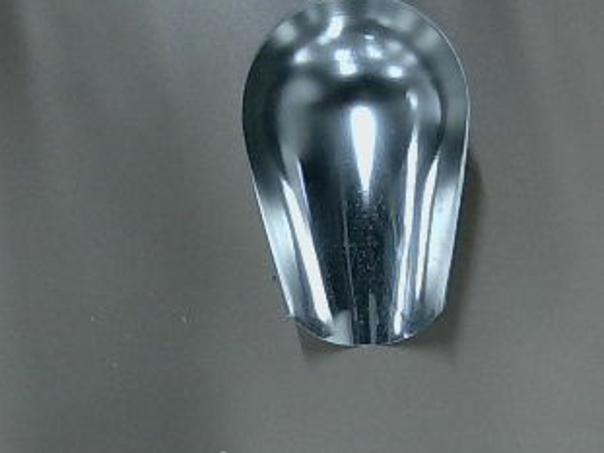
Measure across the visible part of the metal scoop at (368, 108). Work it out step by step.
Actual size ≈ 9.6 cm
Edges: (241, 108), (469, 108)
Size in the image = 469 − 241 = 228 px
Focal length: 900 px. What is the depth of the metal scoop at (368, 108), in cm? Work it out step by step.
Distance = focal length × actual size / size in the image = 900 × 9.6 / 228 = 37.9 cm
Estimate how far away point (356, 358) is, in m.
0.408
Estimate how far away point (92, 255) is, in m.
0.422
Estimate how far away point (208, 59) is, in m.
0.426
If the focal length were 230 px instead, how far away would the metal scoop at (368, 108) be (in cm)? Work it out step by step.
Distance = focal length × actual size / size in the image = 230 × 9.6 / 228 = 9.7 cm
